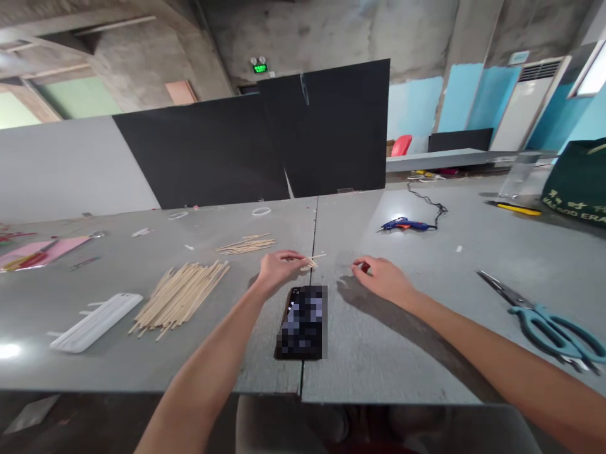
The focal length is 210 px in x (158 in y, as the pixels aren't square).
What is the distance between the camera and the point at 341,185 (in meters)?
0.981

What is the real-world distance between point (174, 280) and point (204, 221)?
44.7 cm

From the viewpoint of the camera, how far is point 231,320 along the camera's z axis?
352 millimetres

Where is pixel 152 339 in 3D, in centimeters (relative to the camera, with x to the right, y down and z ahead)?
(-29.8, 29.6, 43.4)

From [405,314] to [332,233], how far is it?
1.213 feet

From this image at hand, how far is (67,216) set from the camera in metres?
1.433

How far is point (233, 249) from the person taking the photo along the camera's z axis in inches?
27.45

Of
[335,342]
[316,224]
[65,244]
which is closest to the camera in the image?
[335,342]

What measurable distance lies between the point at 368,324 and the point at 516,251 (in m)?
0.445

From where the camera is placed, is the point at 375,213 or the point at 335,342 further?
the point at 375,213

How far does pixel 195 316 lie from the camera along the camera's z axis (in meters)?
0.467

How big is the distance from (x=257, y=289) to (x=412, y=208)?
0.667m

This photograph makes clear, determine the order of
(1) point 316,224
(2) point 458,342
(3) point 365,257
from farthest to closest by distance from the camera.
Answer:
(1) point 316,224 > (3) point 365,257 > (2) point 458,342

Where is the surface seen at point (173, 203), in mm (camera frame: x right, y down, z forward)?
(-713, -172, 1184)

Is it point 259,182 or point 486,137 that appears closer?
point 259,182

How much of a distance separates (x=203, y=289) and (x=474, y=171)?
138.8cm

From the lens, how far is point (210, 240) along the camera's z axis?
2.573ft

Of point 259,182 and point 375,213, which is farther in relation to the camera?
point 259,182

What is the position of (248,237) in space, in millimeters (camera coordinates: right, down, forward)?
(-195, 48, 757)

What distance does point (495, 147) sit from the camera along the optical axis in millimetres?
3463

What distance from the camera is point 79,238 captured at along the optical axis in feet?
3.289

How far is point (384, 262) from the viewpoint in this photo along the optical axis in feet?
1.288

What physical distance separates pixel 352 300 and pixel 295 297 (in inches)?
4.85
